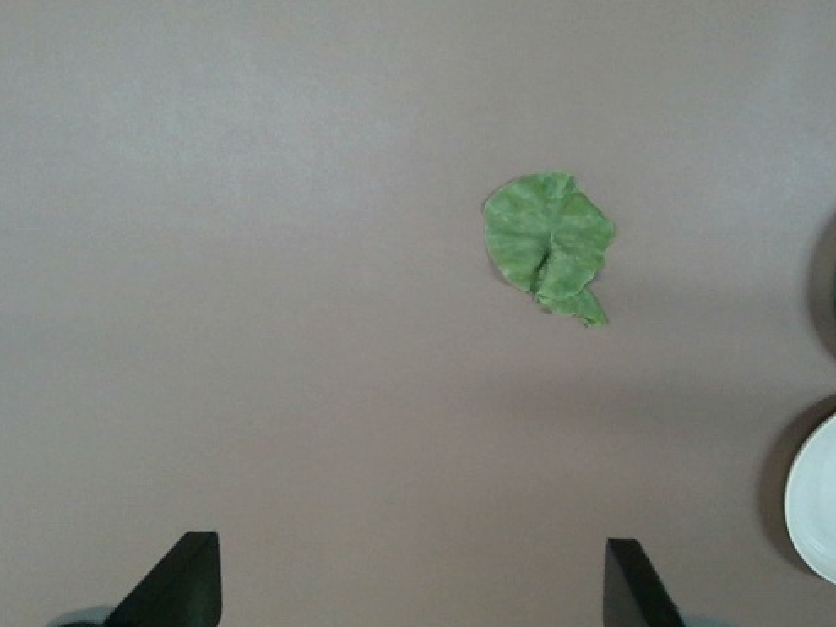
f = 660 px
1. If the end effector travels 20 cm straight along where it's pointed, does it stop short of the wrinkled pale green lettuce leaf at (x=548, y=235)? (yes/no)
Yes.
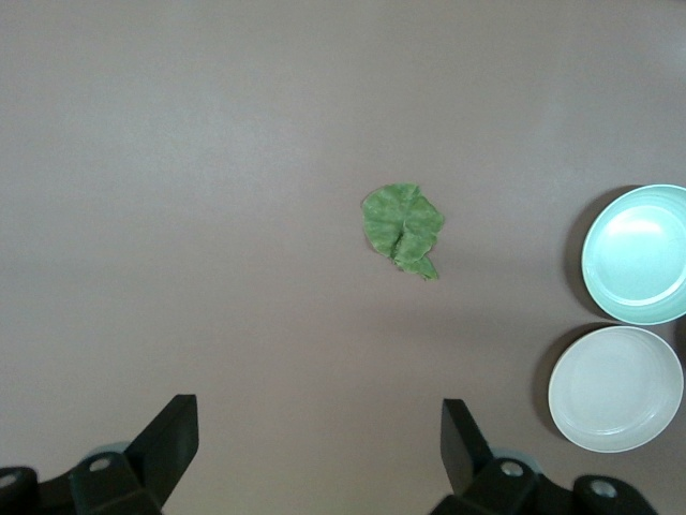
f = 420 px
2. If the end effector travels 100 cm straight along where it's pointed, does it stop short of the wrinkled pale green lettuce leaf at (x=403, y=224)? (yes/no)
No.
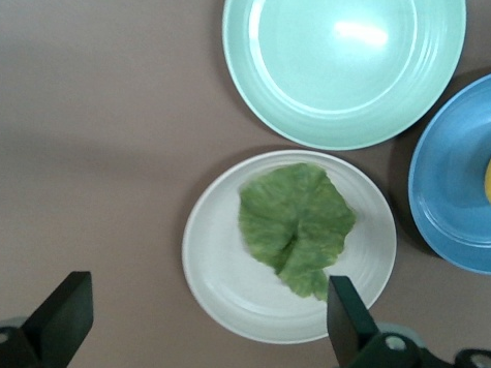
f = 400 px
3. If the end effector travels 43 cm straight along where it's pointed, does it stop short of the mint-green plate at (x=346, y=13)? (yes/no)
No.
